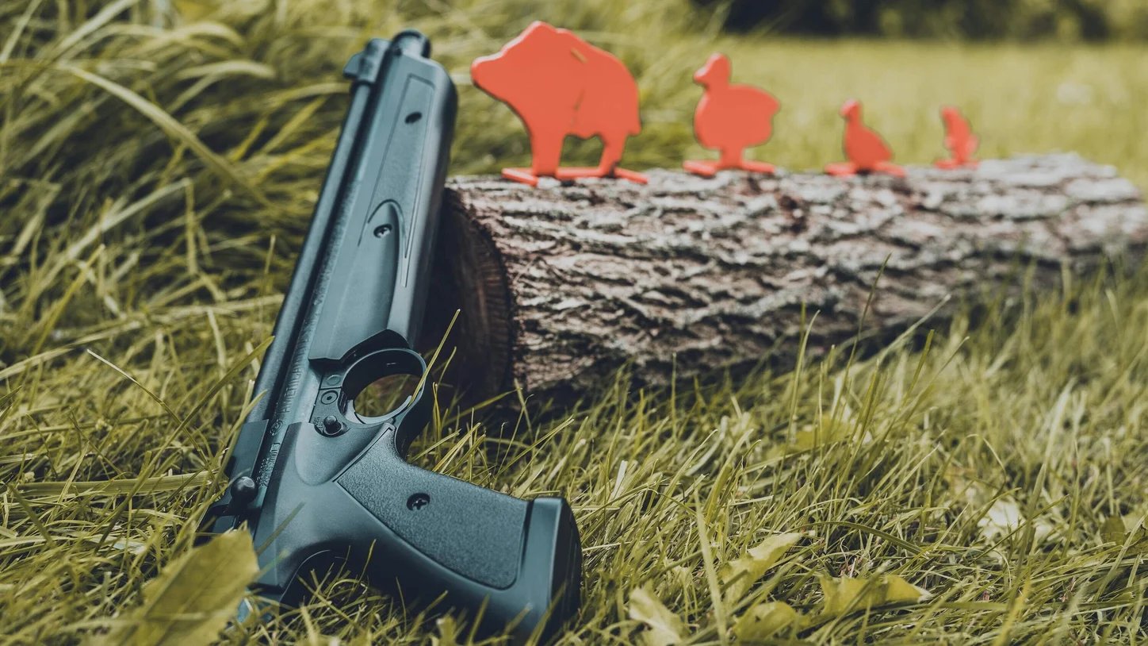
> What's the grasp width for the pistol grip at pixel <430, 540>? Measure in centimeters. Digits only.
5.1
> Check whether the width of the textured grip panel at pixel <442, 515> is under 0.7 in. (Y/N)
N
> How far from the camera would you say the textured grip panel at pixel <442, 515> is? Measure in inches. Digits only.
15.9
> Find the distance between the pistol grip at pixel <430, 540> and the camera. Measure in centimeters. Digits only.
39.9
